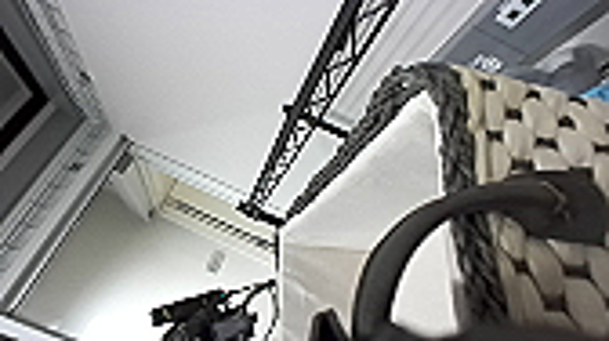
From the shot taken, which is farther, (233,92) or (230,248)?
(230,248)

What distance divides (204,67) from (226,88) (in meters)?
0.088

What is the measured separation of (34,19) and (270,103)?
795mm

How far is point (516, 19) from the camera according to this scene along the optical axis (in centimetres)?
50.1

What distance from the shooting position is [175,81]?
1048 millimetres

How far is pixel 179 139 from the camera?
1413mm

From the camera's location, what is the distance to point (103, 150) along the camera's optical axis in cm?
151.0

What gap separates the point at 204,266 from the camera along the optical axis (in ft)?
9.193

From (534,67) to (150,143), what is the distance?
4.992 feet

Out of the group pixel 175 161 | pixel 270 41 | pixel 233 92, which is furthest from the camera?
pixel 175 161

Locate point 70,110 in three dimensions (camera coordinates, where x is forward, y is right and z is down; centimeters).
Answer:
(142.2, -101.6, -28.3)

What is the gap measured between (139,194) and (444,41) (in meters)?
2.167

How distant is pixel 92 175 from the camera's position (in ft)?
4.815

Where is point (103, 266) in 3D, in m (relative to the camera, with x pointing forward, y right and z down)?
(2.592, -1.583, 0.768)

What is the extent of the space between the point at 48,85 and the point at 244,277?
2.129m

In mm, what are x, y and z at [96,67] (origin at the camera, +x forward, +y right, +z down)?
(1135, -720, -382)

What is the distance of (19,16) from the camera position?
954 millimetres

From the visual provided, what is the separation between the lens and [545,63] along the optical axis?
0.532 meters

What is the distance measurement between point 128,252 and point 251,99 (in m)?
2.298

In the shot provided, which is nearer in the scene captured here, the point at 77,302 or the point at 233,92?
the point at 233,92

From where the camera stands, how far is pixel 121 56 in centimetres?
103.2

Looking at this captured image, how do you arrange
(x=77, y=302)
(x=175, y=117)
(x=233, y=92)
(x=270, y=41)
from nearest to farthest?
(x=270, y=41) → (x=233, y=92) → (x=175, y=117) → (x=77, y=302)

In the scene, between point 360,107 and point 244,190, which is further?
point 244,190
